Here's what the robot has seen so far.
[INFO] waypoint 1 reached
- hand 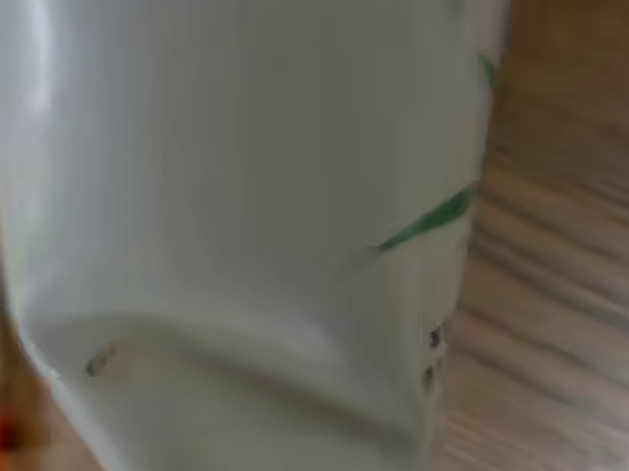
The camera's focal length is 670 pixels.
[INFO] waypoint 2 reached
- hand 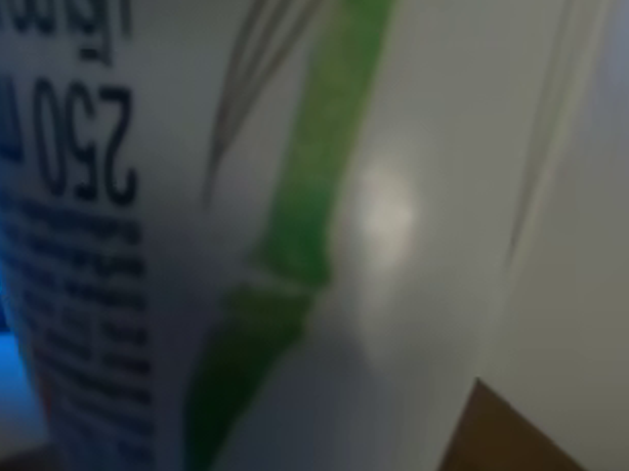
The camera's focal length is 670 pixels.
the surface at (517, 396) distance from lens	39.8 centimetres
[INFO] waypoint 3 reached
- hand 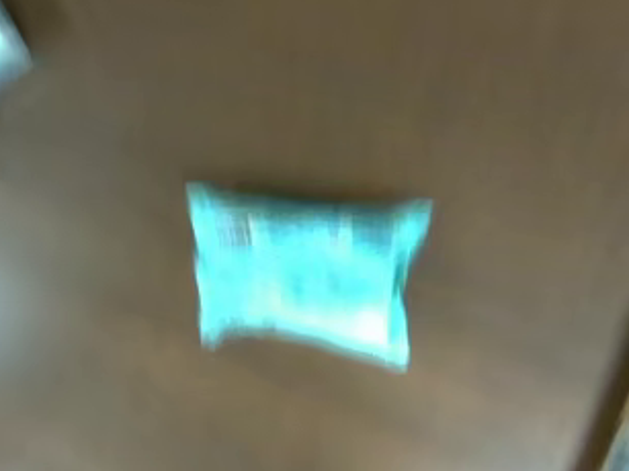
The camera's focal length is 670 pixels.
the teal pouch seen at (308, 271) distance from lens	36.7 centimetres
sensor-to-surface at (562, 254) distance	36.8 centimetres
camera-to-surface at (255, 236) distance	36.9 centimetres
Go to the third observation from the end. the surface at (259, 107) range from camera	10.4 centimetres
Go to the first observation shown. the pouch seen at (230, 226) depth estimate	10.6 centimetres
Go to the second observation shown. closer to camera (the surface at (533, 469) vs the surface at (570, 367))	The surface at (570, 367)
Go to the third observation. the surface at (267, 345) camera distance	39.4 centimetres
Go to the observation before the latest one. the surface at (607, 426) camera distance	41.5 centimetres
